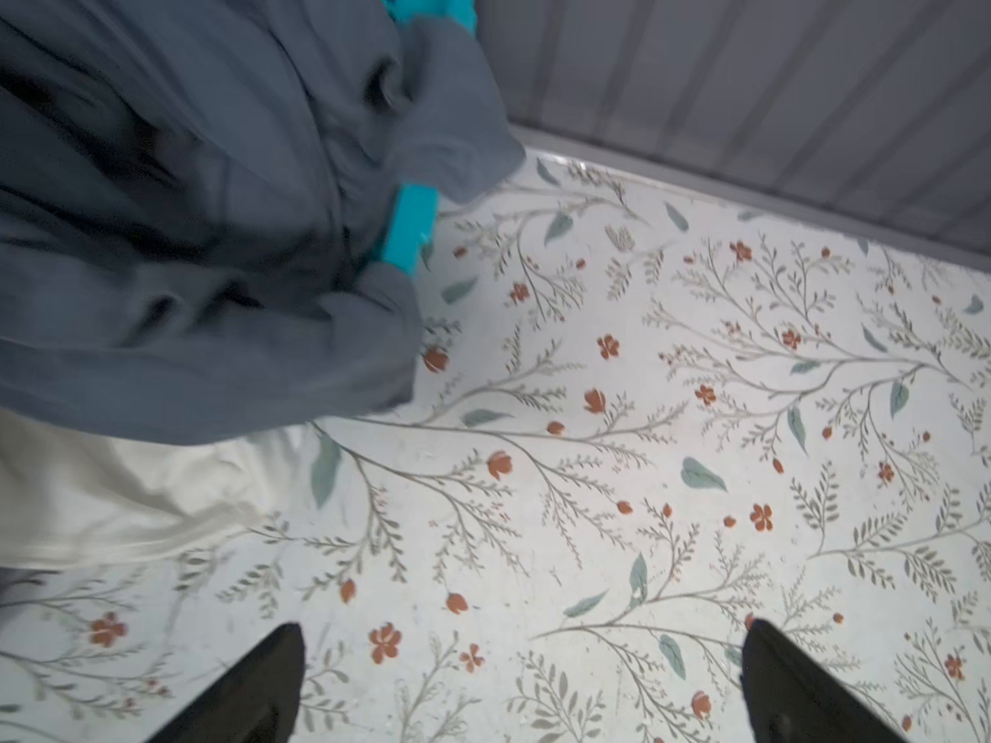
Would the tool's pointing direction hit within 4.9 centimetres of the teal plastic basket located at x=408, y=237? Format: JSON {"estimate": false}
how far is the teal plastic basket located at x=408, y=237 in front of gripper along the direction its pointing
I need it in centimetres. No need to be exact. Format: JSON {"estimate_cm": 13}
